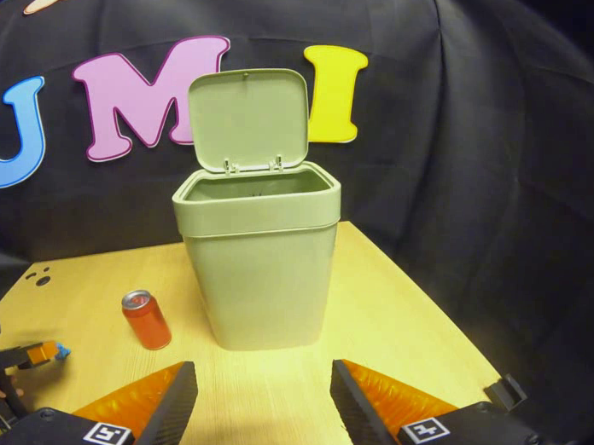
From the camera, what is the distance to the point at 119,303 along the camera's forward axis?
0.476 metres

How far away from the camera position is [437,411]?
0.074 meters

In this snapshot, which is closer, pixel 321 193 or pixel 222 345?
pixel 321 193

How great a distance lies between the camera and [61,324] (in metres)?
0.386

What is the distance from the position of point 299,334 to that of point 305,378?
79 millimetres

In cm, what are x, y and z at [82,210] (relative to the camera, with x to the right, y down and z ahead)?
(-55.2, -5.2, 55.6)

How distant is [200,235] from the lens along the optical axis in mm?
286

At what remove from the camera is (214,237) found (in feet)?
0.952

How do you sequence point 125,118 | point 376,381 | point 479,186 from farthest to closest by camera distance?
point 479,186
point 125,118
point 376,381

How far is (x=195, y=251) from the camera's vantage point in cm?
30.2

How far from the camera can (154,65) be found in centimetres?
42.6

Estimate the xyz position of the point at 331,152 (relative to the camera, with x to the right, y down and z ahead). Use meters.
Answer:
(0.092, -0.206, 0.685)

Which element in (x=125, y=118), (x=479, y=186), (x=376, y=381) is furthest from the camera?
(x=479, y=186)

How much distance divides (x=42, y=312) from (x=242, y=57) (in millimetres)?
818

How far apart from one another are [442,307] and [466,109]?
2.275ft

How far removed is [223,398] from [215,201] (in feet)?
0.988

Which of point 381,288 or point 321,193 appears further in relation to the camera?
point 381,288

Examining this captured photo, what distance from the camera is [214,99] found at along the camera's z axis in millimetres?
386

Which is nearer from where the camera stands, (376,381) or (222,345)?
(376,381)

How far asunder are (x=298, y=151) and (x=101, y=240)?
611 millimetres

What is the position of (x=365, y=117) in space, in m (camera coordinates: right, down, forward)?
(0.185, -0.311, 0.651)

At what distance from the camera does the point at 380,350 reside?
15.26 inches

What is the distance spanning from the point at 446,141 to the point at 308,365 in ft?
2.438
